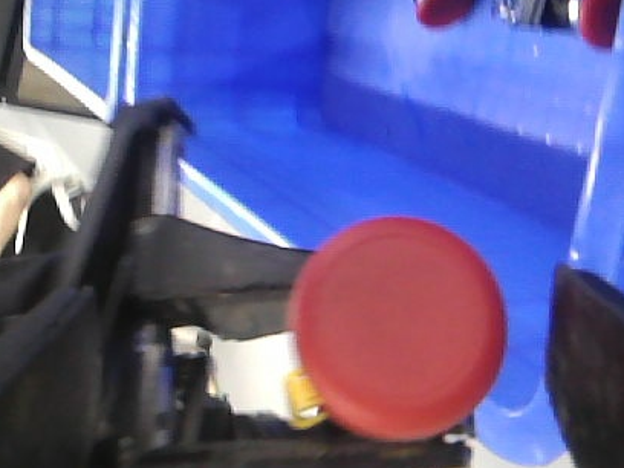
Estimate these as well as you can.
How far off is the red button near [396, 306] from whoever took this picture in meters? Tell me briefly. Measured from the camera, the red button near [396, 306] is 0.118m away.
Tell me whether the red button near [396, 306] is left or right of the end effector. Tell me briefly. The red button near [396, 306] lies to the gripper's right.
